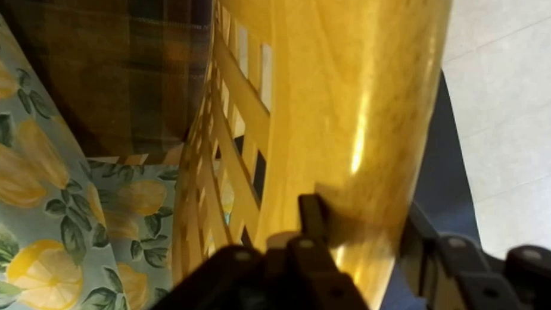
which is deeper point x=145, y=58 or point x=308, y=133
Point x=145, y=58.
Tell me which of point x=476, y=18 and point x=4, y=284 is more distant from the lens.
Point x=476, y=18.
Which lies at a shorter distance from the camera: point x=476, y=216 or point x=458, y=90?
Point x=458, y=90.
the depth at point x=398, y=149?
0.137 metres.
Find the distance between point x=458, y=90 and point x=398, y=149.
1.136 metres.
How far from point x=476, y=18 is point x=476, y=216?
0.618 metres.
